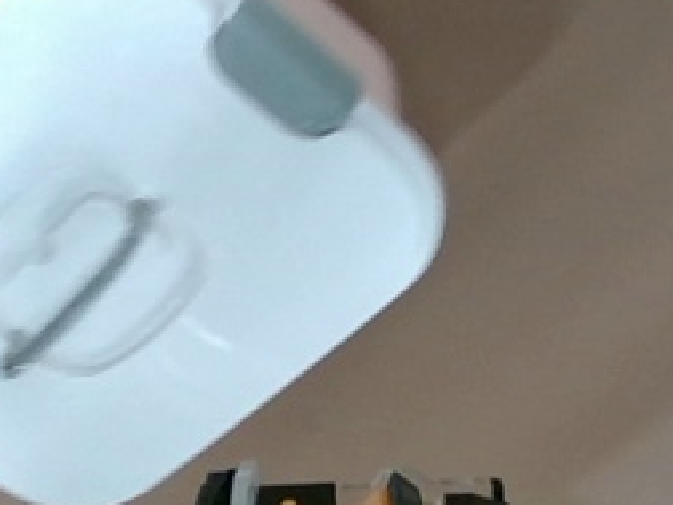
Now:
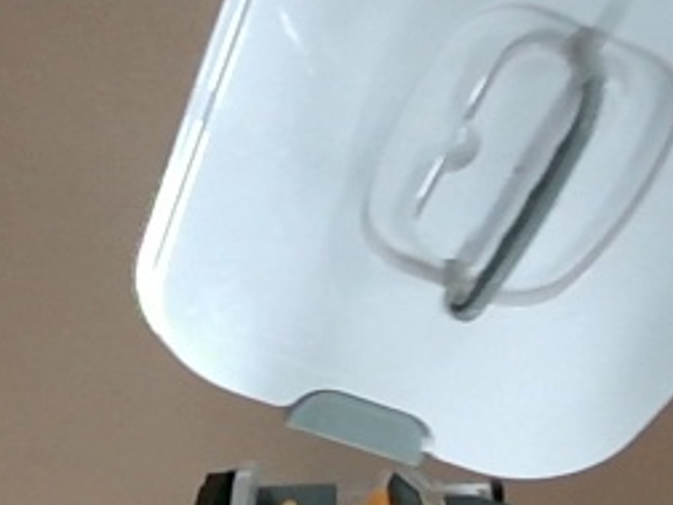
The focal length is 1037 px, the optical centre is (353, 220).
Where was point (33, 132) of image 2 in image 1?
out of view
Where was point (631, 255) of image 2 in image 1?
[153, 361]
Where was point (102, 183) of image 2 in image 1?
out of view
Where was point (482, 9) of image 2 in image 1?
[70, 164]
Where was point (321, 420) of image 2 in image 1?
out of view
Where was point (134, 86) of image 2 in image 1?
out of view
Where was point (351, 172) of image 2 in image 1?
out of view
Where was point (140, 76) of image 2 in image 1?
out of view
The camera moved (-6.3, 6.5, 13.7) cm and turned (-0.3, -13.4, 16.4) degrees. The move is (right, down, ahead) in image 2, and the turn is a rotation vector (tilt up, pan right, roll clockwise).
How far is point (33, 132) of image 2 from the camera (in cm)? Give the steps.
Match in image 1: out of view, so can't triangulate
Depth ≈ 57.7 cm
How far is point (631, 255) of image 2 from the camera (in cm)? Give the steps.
Match in image 1: (153, 361)
Lens distortion: small
With the camera's turn undone = (153, 361) rotated by (0.3, 13.4, -16.4) degrees = (441, 369)
Disparity in x = 441 - 631 = -190 px
Pixels from centre = 441 - 353 = 88 px
Depth = (focal length × move right - pixels from centre × move ahead) / disparity = (1037 × (-6.3) - 88 × 13.7) / (-190) = (-6533.1 - 1205.6) / (-190) = -7738.7 / (-190) = 40.7 cm
